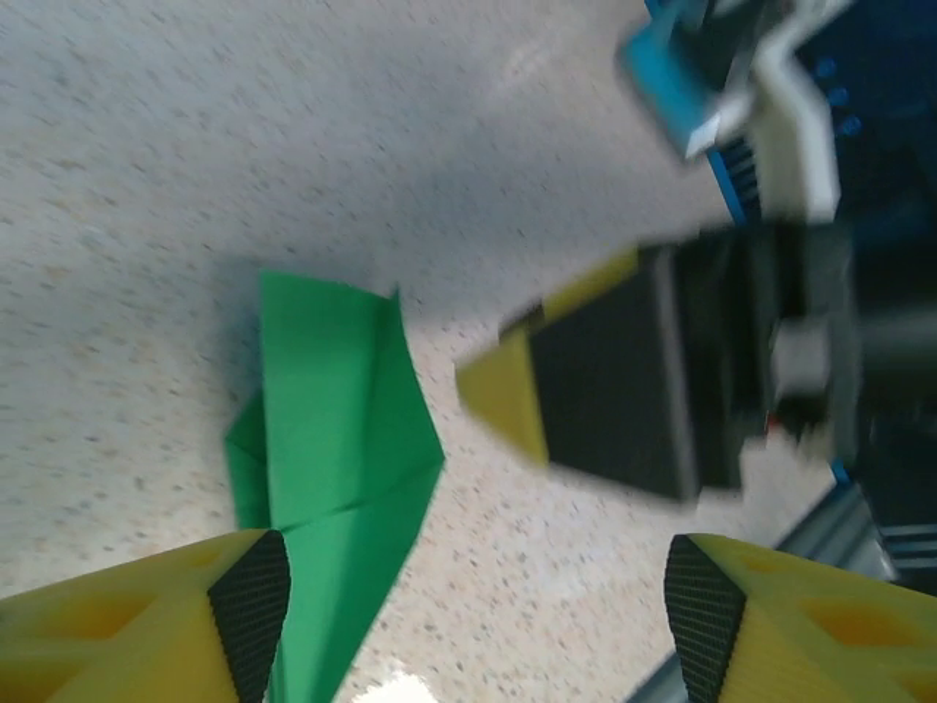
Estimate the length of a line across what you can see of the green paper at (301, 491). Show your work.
Actual size ≈ 7.7 cm
Endpoints: (232, 476), (422, 519)
Apparent size = √((422 - 232)² + (519 - 476)²) = 195 px
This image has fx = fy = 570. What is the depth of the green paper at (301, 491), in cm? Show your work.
Depth = focal length · actual size / apparent size = 570 · 7.7 / 195 = 22.5 cm
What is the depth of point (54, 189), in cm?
21.5
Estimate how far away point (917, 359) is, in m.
0.14
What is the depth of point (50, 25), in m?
0.23
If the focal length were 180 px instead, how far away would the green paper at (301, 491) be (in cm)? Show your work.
Depth = focal length · actual size / apparent size = 180 · 7.7 / 195 = 7.1 cm
